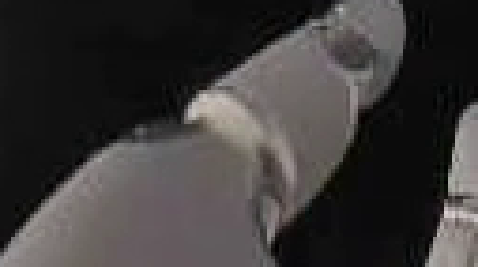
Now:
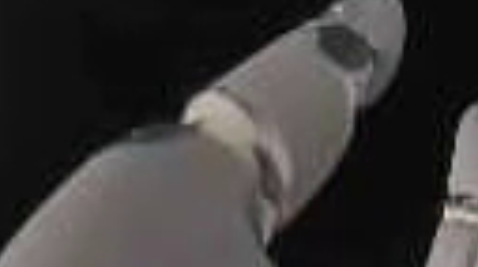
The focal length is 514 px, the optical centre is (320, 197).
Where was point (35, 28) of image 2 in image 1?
[65, 39]
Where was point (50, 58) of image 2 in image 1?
[80, 69]
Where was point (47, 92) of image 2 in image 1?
[77, 103]
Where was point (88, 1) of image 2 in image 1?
[118, 14]
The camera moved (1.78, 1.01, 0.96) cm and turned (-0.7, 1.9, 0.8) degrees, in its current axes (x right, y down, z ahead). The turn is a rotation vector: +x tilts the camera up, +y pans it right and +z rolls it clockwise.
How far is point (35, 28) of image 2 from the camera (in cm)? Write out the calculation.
Match in image 1: (65, 39)
Lens distortion: too large to triangulate
Depth by eye ≈ 85.7 cm
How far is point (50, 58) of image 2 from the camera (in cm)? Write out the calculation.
Match in image 1: (80, 69)
Lens distortion: too large to triangulate
Depth by eye ≈ 83.0 cm
